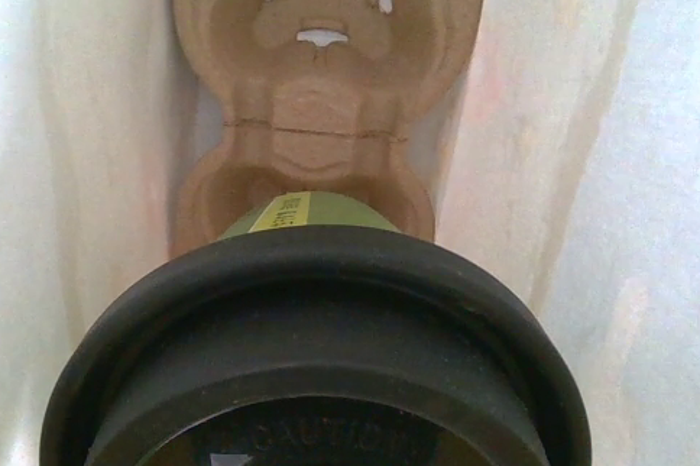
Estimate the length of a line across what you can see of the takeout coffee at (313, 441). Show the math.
True size ≈ 8.3 cm
Edge pixels: (41, 441), (589, 441)
Apparent size = 589 - 41 = 548 px
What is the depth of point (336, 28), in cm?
23.1
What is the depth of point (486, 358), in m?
0.08
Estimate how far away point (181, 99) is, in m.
0.22
